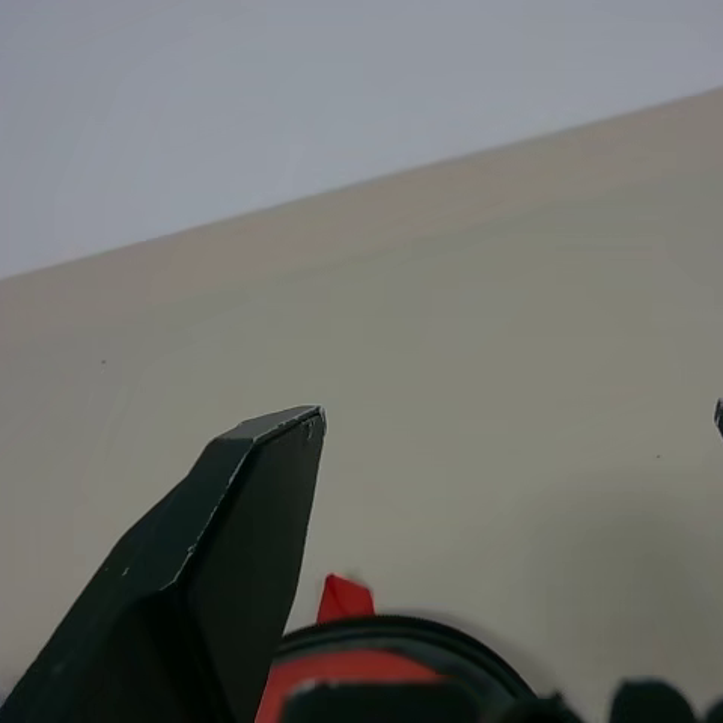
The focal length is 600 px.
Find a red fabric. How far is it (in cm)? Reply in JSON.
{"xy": [347, 598], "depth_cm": 22.2}
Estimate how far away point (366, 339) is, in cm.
36.2
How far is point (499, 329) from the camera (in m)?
0.34
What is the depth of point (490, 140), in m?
0.60
